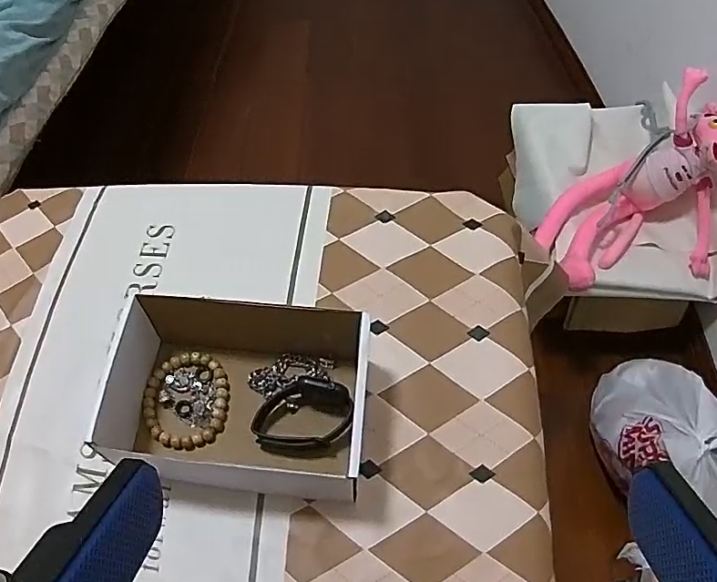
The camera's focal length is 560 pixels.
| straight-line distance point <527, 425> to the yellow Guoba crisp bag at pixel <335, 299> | Not in view |
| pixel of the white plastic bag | <667, 427> |
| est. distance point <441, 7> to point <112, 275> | 1573 millimetres |
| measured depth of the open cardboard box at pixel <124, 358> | 384 millimetres |
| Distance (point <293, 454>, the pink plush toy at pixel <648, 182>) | 743 millimetres |
